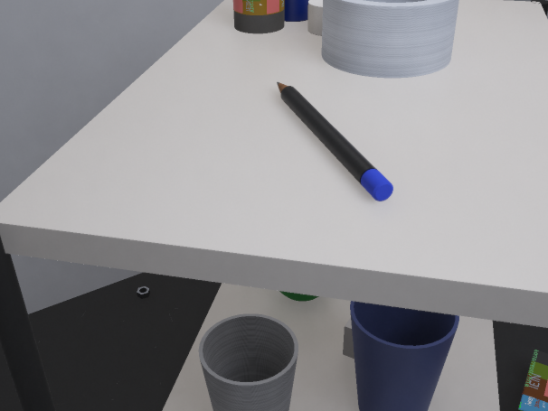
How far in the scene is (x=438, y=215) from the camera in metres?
0.293

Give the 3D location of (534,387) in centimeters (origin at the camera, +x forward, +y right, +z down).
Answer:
(56.8, 23.0, 16.1)

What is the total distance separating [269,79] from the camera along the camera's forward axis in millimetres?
439

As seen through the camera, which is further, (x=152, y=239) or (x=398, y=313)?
(x=398, y=313)

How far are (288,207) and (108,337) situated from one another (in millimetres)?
435

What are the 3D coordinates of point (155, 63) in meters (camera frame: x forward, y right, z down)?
(0.469, -0.086, -0.104)

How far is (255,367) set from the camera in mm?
536

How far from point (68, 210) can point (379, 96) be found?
0.690ft

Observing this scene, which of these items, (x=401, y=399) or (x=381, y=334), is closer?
(x=401, y=399)

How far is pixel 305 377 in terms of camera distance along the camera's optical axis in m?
0.599

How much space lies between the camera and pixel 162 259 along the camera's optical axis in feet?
0.924

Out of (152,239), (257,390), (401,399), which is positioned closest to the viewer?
(152,239)

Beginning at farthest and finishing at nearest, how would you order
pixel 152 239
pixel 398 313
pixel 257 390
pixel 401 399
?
pixel 398 313, pixel 401 399, pixel 257 390, pixel 152 239

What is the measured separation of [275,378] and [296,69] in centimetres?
22.1

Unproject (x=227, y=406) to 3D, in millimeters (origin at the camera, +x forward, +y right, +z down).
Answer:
(474, -34, 149)

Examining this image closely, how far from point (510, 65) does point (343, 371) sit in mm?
313

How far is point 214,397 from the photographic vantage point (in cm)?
48.1

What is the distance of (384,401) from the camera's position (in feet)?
1.708

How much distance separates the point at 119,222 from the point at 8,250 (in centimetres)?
5.7

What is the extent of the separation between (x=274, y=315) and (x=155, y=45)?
0.443 metres

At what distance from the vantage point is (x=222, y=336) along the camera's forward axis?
0.512 m

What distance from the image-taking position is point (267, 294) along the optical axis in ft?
2.295
